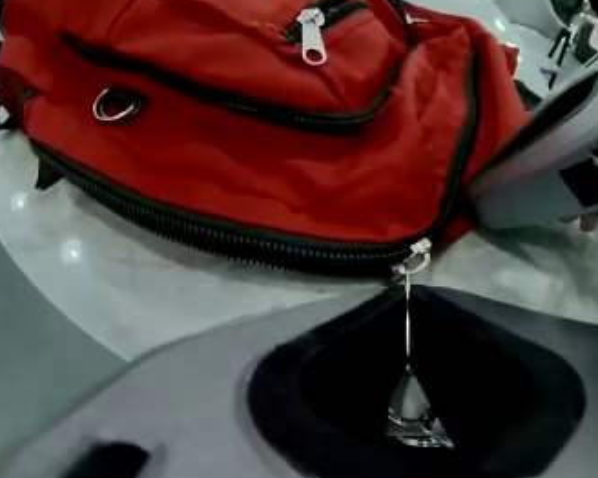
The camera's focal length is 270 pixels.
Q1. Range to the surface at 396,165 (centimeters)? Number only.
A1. 12.4

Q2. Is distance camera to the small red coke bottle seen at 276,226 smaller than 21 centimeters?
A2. not visible

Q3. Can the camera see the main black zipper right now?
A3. yes

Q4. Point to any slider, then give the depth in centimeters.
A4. 414,259, 12.4 centimeters

